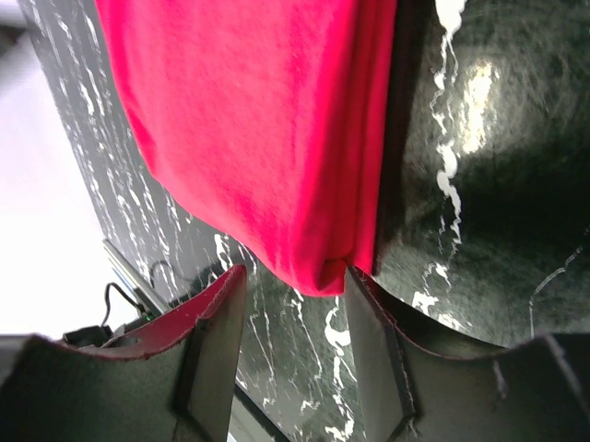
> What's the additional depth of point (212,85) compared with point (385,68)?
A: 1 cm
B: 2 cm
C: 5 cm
C: 5 cm
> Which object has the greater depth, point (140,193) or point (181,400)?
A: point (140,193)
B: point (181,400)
A: point (140,193)
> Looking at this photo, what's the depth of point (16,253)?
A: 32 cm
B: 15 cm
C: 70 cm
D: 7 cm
C: 70 cm
